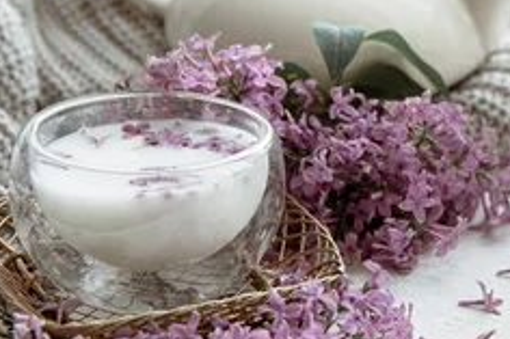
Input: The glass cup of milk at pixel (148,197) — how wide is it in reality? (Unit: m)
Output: 0.101
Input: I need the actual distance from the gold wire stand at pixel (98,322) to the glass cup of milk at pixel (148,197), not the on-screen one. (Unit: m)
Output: 0.049
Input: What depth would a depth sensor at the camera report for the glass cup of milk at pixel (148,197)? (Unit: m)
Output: 0.980
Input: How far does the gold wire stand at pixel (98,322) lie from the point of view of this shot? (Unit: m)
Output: 0.982
